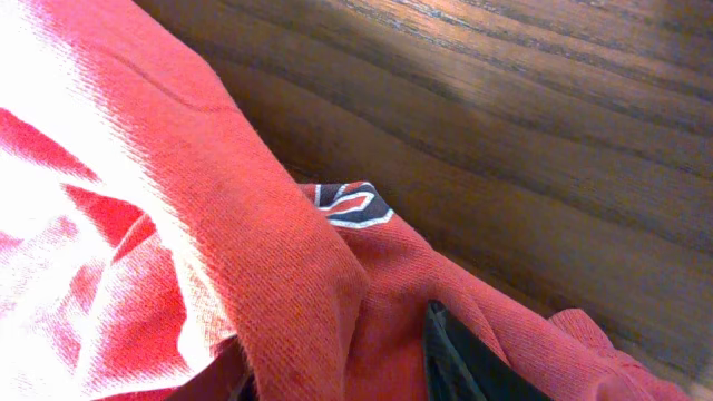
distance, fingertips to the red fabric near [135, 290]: 6.2 centimetres.
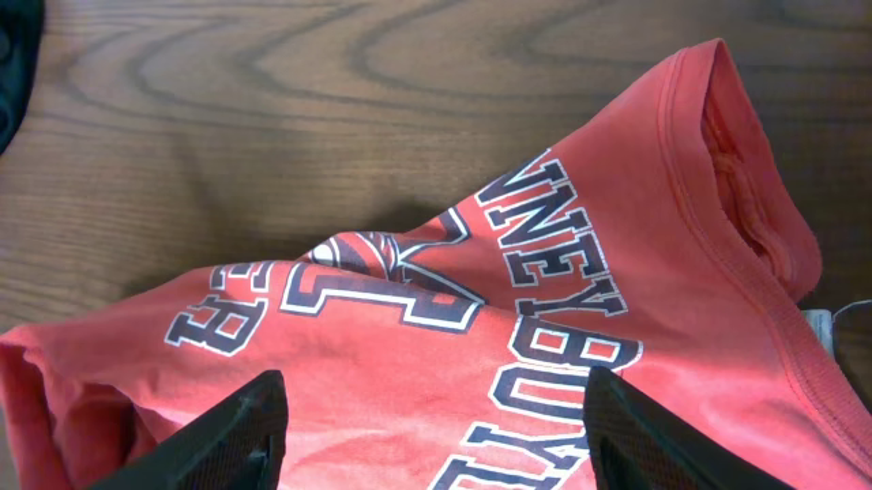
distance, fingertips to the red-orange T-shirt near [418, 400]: 10.3 centimetres.
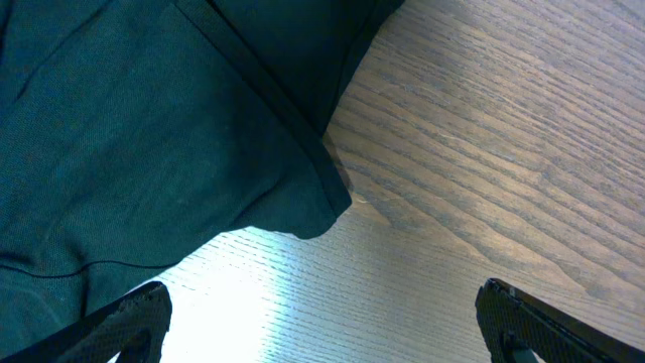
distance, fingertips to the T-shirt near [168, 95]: 14.4 centimetres.
